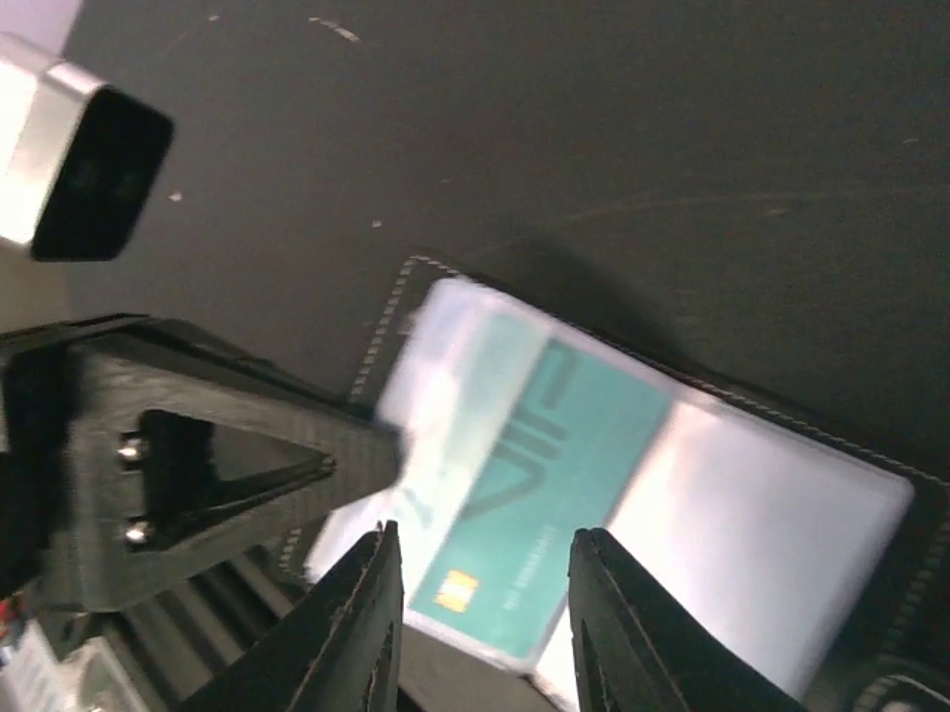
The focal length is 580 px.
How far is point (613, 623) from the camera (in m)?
0.073
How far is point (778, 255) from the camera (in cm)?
15.9
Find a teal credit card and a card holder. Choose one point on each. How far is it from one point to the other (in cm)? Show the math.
Teal credit card: pixel (582, 423), depth ≈ 15.5 cm
Card holder: pixel (895, 622), depth ≈ 13.1 cm
Gap in the image plane ≈ 8.0 cm
Depth gap = 15.5 − 13.1 = 2.4 cm
Total distance = √(gap in the image plane² + depth gap²) = √(8.0² + 2.4²) = 8.4 cm
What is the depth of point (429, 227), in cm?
22.5
